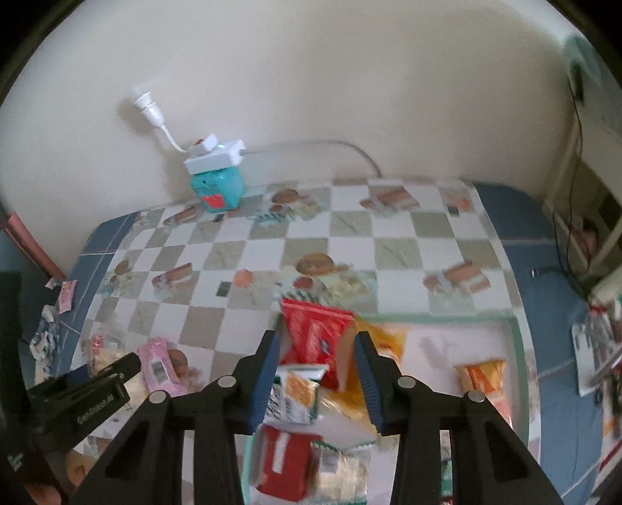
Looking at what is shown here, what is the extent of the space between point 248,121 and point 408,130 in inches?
11.26

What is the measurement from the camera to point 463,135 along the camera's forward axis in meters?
0.329

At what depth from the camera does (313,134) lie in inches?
14.72

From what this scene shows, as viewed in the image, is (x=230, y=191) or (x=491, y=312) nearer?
(x=491, y=312)

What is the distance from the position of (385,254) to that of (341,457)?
26.2cm

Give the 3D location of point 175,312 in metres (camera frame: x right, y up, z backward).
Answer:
(-0.215, -0.059, -0.320)

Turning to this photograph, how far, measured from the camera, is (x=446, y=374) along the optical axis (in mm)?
220

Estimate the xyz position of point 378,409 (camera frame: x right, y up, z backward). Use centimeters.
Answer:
(2.1, -4.5, -6.9)

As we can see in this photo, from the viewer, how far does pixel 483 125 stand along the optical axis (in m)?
0.299

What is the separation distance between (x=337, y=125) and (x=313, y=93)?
2.91 inches

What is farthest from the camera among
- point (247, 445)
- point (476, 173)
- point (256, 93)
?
point (476, 173)

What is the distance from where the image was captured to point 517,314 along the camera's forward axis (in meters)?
0.239

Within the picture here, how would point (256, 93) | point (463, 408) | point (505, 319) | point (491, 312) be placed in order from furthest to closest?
point (256, 93) > point (491, 312) > point (505, 319) > point (463, 408)

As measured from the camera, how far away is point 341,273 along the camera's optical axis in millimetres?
319

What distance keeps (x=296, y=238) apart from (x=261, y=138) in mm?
206

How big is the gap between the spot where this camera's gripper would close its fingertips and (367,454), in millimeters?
165

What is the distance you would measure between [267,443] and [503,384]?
0.272 m

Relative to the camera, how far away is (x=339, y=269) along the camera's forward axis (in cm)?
32.4

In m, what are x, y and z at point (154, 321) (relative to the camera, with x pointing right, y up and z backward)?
(-0.258, -0.076, -0.315)

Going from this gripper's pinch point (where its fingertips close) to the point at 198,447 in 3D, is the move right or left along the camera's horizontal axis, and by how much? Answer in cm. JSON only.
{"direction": "left", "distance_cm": 3.1}

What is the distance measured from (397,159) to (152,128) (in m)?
0.505

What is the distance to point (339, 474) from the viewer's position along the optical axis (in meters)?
0.166

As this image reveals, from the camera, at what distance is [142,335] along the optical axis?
0.303 meters

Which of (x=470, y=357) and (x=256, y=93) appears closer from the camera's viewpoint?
(x=470, y=357)

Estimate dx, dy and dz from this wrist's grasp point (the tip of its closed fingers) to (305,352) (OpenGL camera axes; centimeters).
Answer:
(-1.1, -3.9, -9.4)

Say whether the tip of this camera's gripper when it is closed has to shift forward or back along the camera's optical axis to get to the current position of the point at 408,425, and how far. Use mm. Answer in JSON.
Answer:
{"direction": "back", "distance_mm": 74}

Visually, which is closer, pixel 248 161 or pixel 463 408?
pixel 463 408
